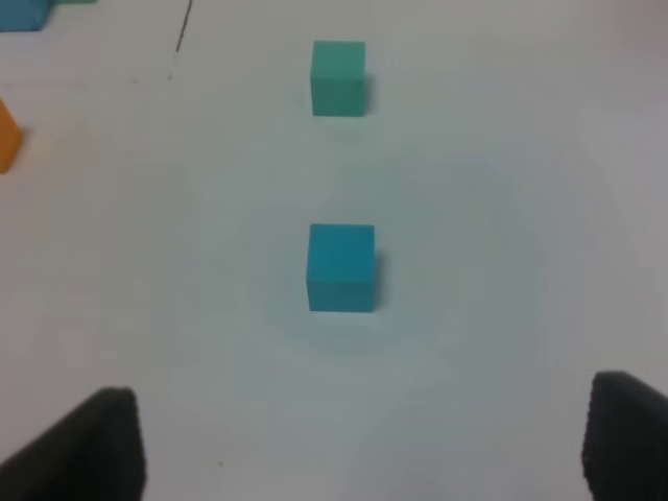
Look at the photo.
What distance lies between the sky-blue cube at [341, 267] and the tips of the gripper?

25.6 cm

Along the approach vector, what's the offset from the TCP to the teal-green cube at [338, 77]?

38.9 cm

